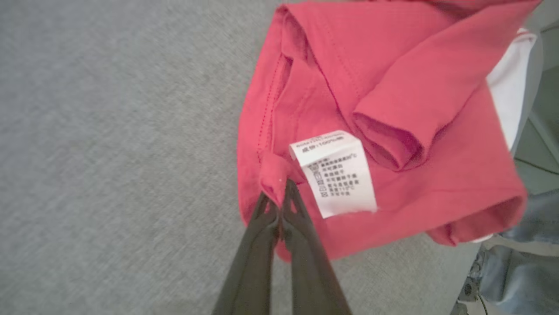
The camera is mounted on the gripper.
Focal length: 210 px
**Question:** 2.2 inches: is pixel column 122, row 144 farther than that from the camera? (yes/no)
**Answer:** yes

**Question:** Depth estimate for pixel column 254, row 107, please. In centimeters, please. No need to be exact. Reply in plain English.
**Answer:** The distance from the camera to pixel column 254, row 107 is 12 centimeters.

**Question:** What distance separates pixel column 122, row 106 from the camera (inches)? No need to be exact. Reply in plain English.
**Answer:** From the viewpoint of this photo, pixel column 122, row 106 is 4 inches away.

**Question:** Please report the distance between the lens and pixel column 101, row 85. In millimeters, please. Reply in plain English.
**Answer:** From where the picture was taken, pixel column 101, row 85 is about 103 millimeters away.

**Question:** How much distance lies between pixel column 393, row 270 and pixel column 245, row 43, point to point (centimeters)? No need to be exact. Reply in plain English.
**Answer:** The Euclidean distance from pixel column 393, row 270 to pixel column 245, row 43 measures 18 centimeters.

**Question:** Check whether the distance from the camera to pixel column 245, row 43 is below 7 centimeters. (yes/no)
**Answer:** no

